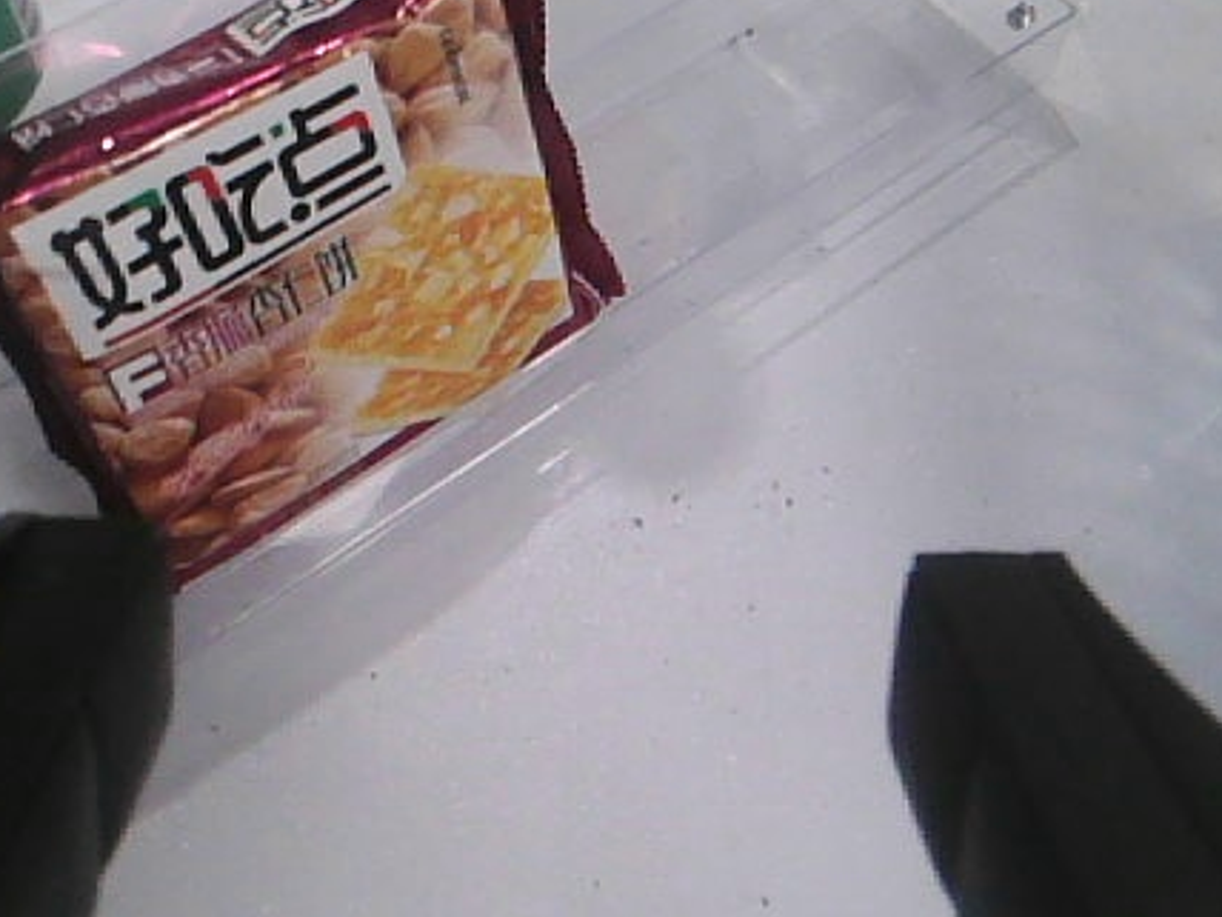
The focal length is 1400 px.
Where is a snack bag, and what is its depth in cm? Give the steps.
Location: (246, 264)
Endpoints: (31, 394), (549, 98)
Size in pixels = sqrt((549 - 31)^2 + (394 - 98)^2) = 597 px
Real size: about 13.4 cm
Distance from the camera = focal length * real size / size in pixels = 1400 * 13.4 / 597 = 31.4 cm
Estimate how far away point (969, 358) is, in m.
0.400
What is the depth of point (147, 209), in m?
0.281
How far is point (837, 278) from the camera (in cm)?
41.5
